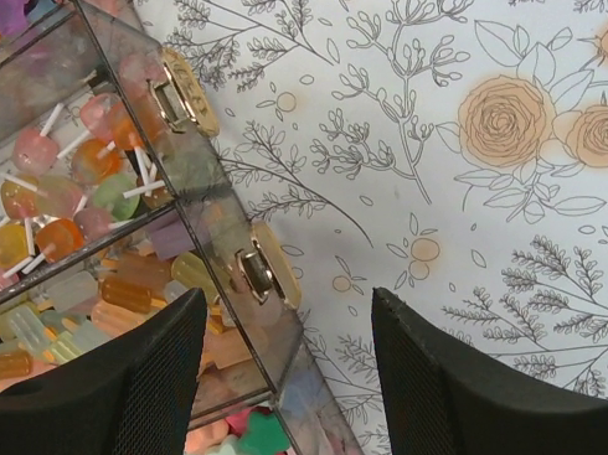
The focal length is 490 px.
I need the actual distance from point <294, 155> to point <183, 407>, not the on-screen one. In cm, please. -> approx. 14.0 centimeters
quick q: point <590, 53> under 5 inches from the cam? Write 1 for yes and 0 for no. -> 0
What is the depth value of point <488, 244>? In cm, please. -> approx. 22.2 centimeters
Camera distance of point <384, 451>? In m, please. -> approx. 0.244 meters
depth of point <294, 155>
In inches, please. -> approx. 9.1 inches
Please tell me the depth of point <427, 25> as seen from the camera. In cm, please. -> approx. 21.4 centimeters
